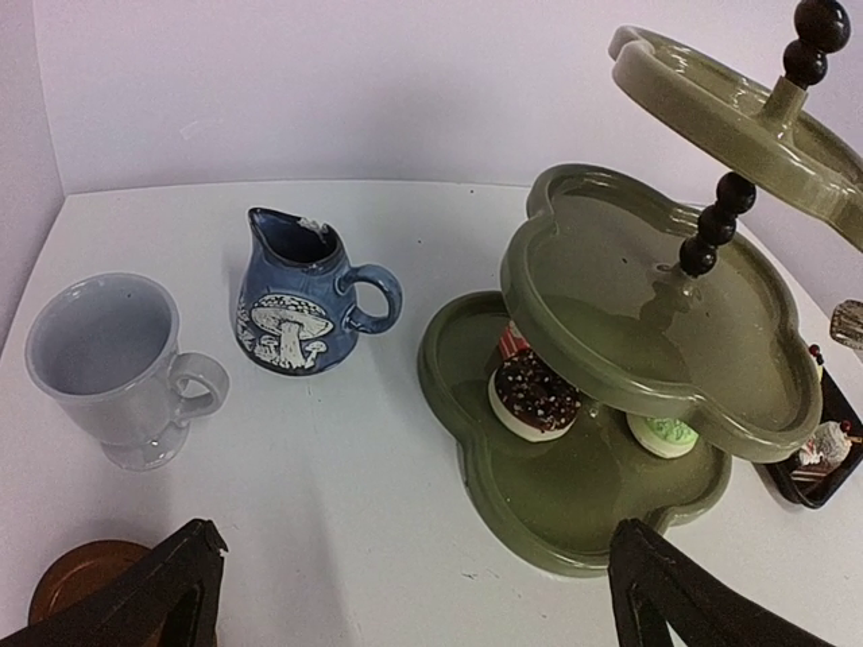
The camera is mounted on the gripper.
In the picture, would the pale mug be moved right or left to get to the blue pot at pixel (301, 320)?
Right.
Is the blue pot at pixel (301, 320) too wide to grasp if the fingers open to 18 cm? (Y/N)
N.
